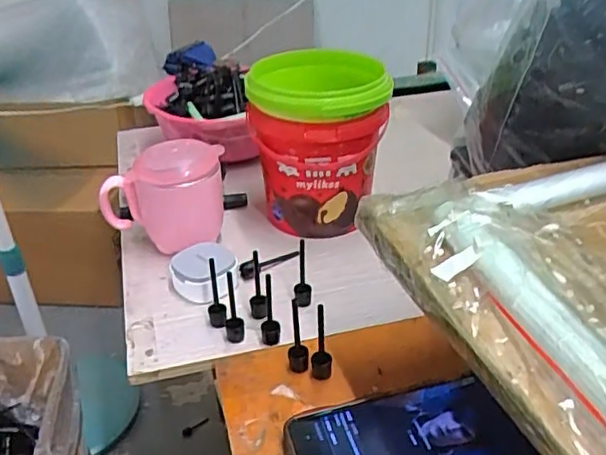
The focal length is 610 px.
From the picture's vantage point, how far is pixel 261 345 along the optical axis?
48.0 cm

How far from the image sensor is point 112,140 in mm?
1058

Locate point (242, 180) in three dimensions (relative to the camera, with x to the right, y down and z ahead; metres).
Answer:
(-0.070, -0.055, 0.711)

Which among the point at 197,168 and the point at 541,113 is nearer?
the point at 541,113

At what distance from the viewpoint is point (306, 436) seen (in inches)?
15.34

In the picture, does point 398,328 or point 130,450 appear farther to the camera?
point 130,450

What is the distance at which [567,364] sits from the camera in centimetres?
25.0

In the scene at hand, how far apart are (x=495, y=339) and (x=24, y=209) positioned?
146.8 cm

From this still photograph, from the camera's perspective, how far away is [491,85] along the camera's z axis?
0.49 m

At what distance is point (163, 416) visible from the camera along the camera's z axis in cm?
132.5

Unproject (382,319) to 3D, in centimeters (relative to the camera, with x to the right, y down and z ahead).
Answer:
(6.6, 7.6, 50.4)

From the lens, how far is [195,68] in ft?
2.87

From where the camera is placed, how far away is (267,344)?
48.0cm

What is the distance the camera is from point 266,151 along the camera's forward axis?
0.57 meters

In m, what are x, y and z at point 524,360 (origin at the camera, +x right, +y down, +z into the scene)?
(0.097, 0.058, 0.267)

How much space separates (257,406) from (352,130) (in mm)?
250

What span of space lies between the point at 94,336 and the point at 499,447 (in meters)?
1.37

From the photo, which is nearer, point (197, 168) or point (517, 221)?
point (517, 221)

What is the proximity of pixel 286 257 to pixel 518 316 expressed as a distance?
31.3 centimetres

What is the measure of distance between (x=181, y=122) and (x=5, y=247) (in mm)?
594

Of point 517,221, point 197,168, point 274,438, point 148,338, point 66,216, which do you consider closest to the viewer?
point 517,221

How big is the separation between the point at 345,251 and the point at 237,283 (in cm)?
11.2

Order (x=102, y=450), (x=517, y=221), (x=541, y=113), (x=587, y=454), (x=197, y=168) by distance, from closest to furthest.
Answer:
(x=587, y=454)
(x=517, y=221)
(x=541, y=113)
(x=197, y=168)
(x=102, y=450)
